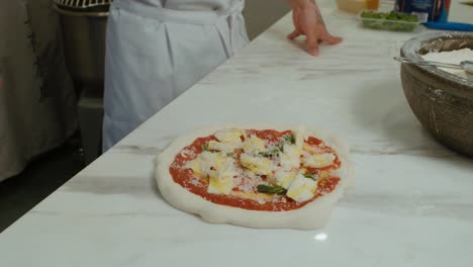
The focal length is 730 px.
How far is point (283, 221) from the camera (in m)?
1.03
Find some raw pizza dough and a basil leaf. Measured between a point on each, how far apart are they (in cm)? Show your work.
Raw pizza dough: at (246, 215), depth ≈ 103.8 cm
Basil leaf: at (271, 189), depth ≈ 108.0 cm
Difference across the image ≈ 5.1 cm
Depth difference = 108.0 − 103.8 = 4.2 cm
Total distance = √(difference across the image² + depth difference²) = √(5.1² + 4.2²) = 6.6 cm
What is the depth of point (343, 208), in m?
1.08
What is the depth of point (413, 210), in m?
1.08
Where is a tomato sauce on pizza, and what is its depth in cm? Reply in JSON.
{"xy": [258, 169], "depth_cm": 111.0}
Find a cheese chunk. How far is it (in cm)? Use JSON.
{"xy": [206, 163], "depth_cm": 112.6}
